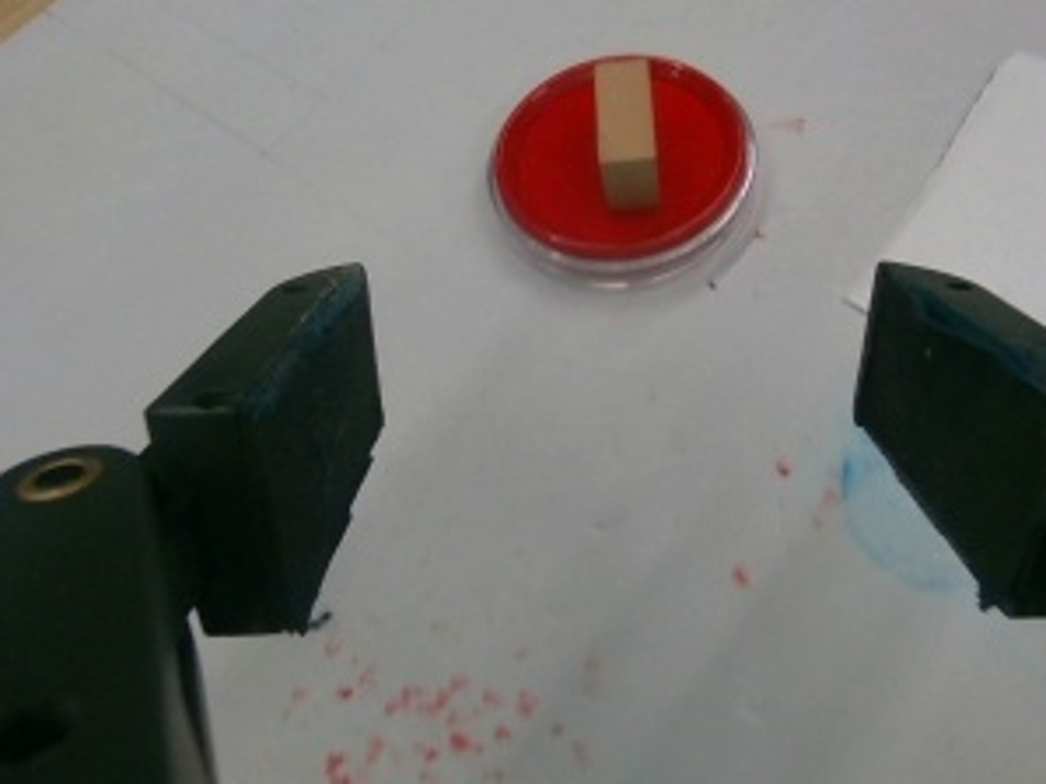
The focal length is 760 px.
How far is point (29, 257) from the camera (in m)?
0.262
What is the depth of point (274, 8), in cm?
30.1
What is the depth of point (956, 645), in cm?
17.1
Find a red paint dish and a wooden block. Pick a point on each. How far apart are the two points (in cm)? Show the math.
Red paint dish: at (624, 250), depth ≈ 21.1 cm
Wooden block: at (624, 78), depth ≈ 20.7 cm
Difference in the image plane ≈ 4.6 cm
Depth difference = 21.1 - 20.7 = 0.4 cm
Total distance = √(difference in the image plane² + depth difference²) = √(4.6² + 0.4²) = 4.6 cm
